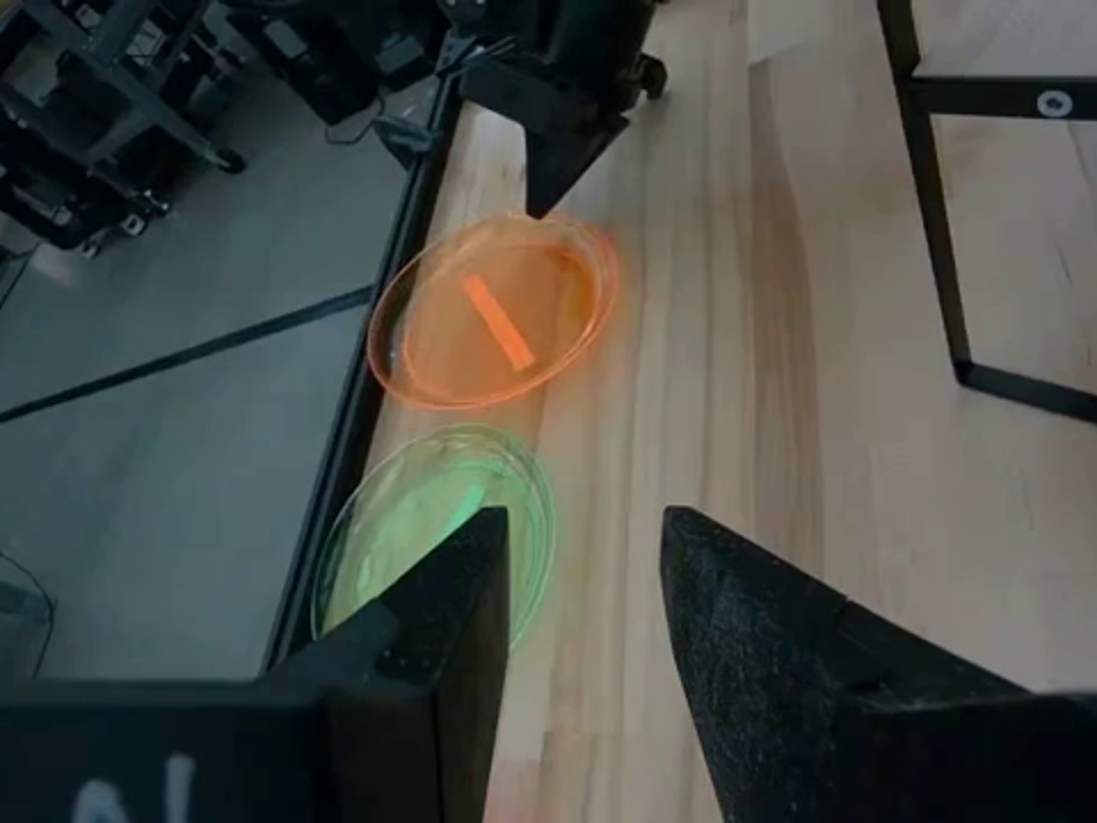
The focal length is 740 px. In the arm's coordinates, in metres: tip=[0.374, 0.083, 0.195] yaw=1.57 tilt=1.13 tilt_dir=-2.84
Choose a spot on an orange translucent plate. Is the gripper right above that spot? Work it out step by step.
Orange translucent plate: pixel (492, 309)
Spot straight below the gripper: (893, 808)
Gap right in the image ≈ -0.150 m
Gap up in the image ≈ 0.301 m
Image right, in the arm's axes = (cos(yaw), sin(yaw)) = (cos(1.57), sin(1.57)) = (0.001, 1.000)
Image up, in the arm's axes = (-sin(yaw), cos(yaw)) = (-1.000, 0.001)
Move = gap right · image right + gap up · image up = -0.150 · (0.001, 1.000) + 0.301 · (-1.000, 0.001) = (-0.301, -0.150) m
New position = tip + move = (0.374, 0.083) + (-0.301, -0.150) = (0.073, -0.067) m
Length of the move = √((-0.301)² + (-0.150)²) = 0.336 m
Lined up (within 0.02 m)? 0.336 ≥ 0.02, so no
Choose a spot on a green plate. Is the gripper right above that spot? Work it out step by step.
Green plate: pixel (467, 469)
Spot straight below the gripper: (893, 808)
Gap right in the image ≈ -0.170 m
Gap up in the image ≈ 0.189 m
Image right, in the arm's axes = (cos(yaw), sin(yaw)) = (cos(1.57), sin(1.57)) = (0.001, 1.000)
Image up, in the arm's axes = (-sin(yaw), cos(yaw)) = (-1.000, 0.001)
Move = gap right · image right + gap up · image up = -0.170 · (0.001, 1.000) + 0.189 · (-1.000, 0.001) = (-0.189, -0.170) m
New position = tip + move = (0.374, 0.083) + (-0.189, -0.170) = (0.185, -0.087) m
Length of the move = √((-0.189)² + (-0.170)²) = 0.254 m
Lined up (within 0.02 m)? 0.254 ≥ 0.02, so no
